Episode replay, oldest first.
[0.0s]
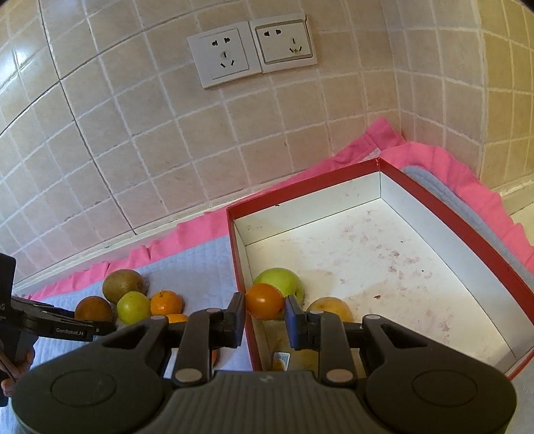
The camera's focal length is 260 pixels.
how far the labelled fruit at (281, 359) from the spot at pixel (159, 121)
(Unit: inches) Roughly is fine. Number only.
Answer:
14
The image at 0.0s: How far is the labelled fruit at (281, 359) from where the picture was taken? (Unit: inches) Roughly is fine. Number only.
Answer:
6
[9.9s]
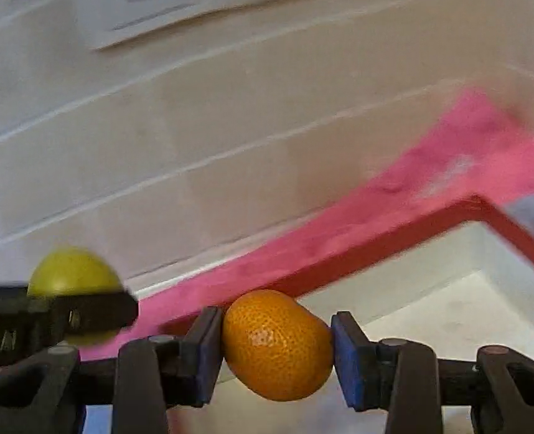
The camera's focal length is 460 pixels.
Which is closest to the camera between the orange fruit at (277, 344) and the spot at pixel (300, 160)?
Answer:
orange fruit at (277, 344)
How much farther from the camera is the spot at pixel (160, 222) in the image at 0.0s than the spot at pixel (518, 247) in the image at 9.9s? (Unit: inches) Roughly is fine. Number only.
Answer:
7
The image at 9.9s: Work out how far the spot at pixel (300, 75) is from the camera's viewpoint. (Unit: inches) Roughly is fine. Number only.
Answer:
13
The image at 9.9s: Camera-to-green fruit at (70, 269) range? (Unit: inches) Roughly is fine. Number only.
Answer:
7
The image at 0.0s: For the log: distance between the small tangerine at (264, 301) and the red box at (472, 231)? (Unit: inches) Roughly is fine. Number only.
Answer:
8
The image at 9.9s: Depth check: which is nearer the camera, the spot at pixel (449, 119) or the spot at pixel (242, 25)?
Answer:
spot at pixel (242, 25)
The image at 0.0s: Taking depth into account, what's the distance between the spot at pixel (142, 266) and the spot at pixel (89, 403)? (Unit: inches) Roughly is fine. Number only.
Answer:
15
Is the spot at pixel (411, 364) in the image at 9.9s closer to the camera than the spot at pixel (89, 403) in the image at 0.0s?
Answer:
Nope.
